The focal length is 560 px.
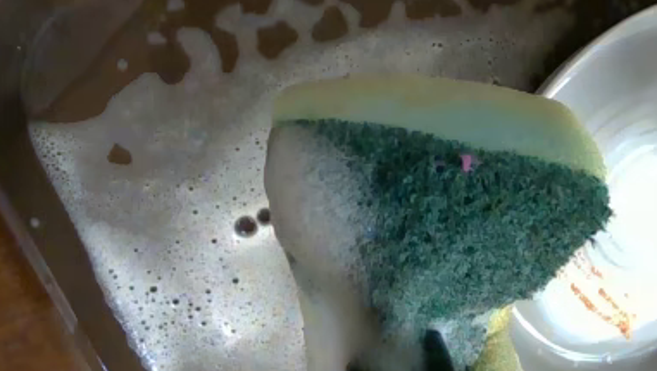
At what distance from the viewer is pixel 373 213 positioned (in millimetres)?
87

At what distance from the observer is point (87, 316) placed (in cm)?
20.9

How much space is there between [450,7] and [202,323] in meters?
0.148

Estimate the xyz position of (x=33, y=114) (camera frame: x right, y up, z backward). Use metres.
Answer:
(-0.091, 0.022, -0.187)

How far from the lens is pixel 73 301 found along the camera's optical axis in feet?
0.677

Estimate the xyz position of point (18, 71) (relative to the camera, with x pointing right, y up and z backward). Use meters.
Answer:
(-0.093, 0.035, -0.182)

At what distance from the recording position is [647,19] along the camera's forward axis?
7.89 inches

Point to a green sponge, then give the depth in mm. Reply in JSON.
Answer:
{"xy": [440, 213], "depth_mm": 84}

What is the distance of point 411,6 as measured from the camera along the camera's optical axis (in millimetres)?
195

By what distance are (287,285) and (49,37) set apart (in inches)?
4.54

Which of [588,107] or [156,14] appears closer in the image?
[156,14]

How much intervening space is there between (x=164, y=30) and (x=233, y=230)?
7.2 cm

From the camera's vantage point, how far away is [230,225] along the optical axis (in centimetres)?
20.9

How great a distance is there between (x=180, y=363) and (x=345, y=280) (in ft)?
0.501

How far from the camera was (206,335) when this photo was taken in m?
0.220

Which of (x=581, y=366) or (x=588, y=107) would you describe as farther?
(x=581, y=366)

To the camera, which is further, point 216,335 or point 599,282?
point 599,282

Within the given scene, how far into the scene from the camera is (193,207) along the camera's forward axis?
0.671ft
